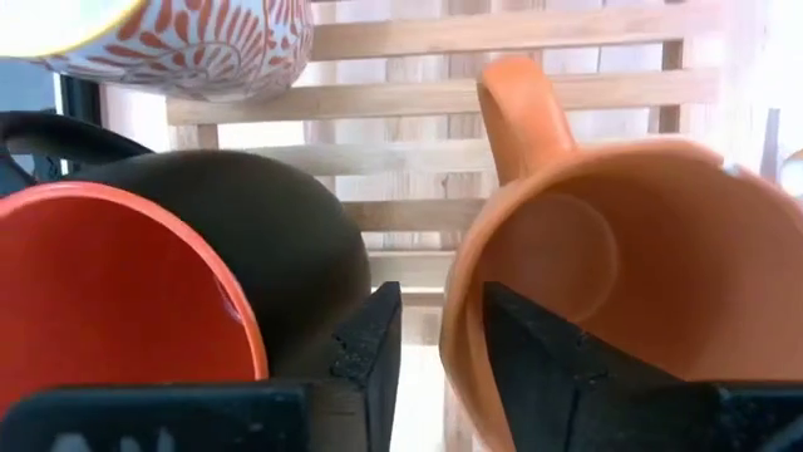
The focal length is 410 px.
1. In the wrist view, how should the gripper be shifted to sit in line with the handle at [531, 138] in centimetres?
2.2 right; 4.2 up
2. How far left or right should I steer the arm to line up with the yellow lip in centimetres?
9.2 left
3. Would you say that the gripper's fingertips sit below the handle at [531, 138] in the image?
yes
